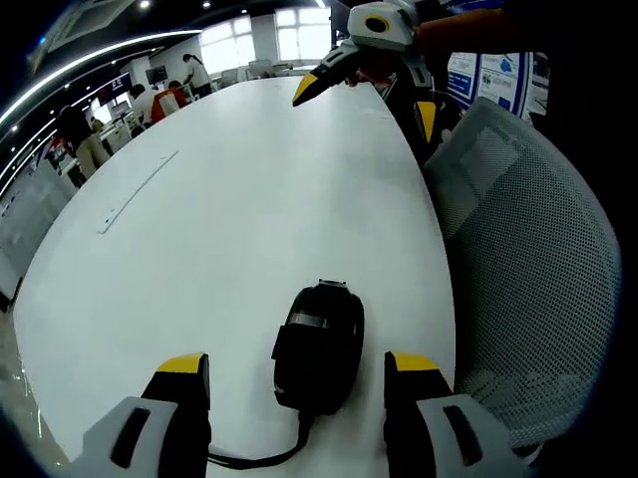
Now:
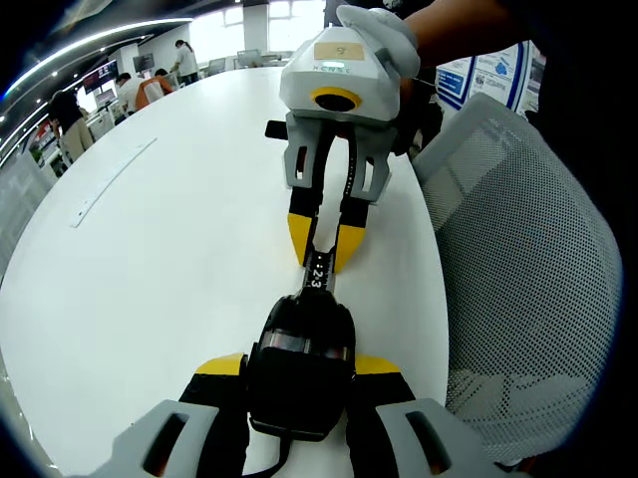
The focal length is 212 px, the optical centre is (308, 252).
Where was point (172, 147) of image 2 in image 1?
[195, 159]
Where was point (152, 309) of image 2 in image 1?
[180, 307]
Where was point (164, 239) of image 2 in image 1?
[192, 244]
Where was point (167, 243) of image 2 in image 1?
[195, 248]
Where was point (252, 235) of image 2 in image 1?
[275, 240]
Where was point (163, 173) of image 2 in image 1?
[188, 183]
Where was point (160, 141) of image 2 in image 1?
[182, 153]
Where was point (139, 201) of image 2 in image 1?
[165, 209]
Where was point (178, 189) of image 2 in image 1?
[204, 198]
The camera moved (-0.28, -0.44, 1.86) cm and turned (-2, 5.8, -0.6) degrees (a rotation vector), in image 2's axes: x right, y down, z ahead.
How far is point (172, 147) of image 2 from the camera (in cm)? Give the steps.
Match in image 1: (195, 159)
Lens distortion: too large to triangulate
Depth by eye ≈ 34.6 cm
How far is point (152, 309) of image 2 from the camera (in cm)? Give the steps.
Match in image 1: (180, 307)
Lens distortion: too large to triangulate
Depth by eye ≈ 16.4 cm
